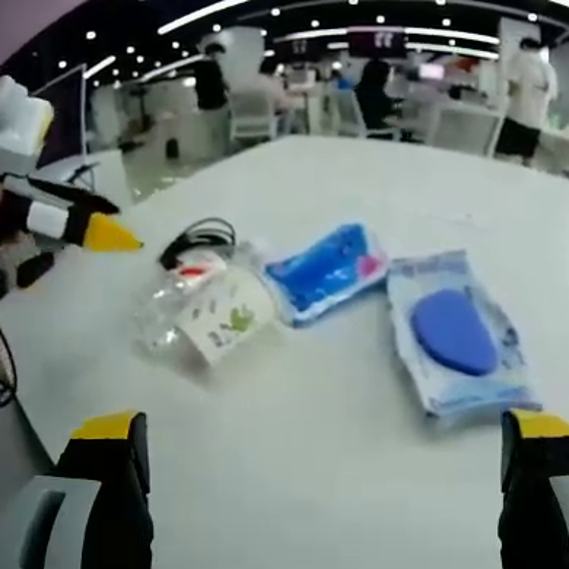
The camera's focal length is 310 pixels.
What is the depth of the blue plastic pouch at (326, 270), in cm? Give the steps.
Actual size ≈ 6.9 cm
Edge pixels: (313, 245), (343, 302)
Size in pixels = √((343 − 313)² + (302 − 245)²) = 64 px
Depth = focal length × actual size / size in pixels = 310 × 6.9 / 64 = 33.4 cm
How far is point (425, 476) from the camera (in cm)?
17.1
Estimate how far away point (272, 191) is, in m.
0.607
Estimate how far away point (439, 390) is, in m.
0.214
